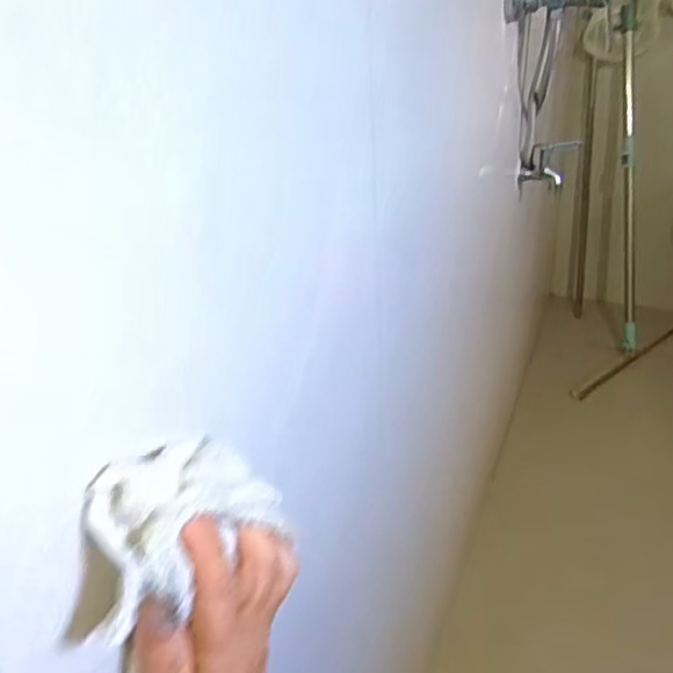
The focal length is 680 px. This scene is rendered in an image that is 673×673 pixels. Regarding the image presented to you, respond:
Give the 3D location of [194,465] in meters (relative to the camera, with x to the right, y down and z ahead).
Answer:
(-0.062, 0.057, 0.298)

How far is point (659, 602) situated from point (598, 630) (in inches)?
6.61

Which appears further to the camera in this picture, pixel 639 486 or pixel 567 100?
pixel 567 100

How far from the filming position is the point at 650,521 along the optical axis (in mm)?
1479

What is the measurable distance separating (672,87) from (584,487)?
0.97 meters

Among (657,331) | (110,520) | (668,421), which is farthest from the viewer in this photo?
(657,331)

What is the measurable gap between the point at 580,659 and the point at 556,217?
1092 mm

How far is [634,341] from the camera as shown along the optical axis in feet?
5.35

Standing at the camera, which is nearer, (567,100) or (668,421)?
(668,421)

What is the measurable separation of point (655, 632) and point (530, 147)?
1.05m

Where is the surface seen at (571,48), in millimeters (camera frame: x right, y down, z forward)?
(577, -708, 1669)

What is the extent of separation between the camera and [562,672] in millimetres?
1569

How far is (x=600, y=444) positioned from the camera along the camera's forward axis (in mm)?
1584

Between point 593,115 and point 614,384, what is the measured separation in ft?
2.19

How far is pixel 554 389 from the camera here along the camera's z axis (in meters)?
1.68

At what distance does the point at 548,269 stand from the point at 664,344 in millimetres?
372

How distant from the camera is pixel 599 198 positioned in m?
1.75

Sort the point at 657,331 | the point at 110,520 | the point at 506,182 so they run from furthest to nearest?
the point at 657,331 > the point at 506,182 > the point at 110,520

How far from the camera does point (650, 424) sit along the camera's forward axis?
1501 millimetres

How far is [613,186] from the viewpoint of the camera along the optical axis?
172.6 cm

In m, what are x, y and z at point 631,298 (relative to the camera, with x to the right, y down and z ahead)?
(0.717, -0.092, 1.649)

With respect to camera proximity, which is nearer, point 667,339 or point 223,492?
point 223,492

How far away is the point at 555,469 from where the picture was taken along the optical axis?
166.1 centimetres
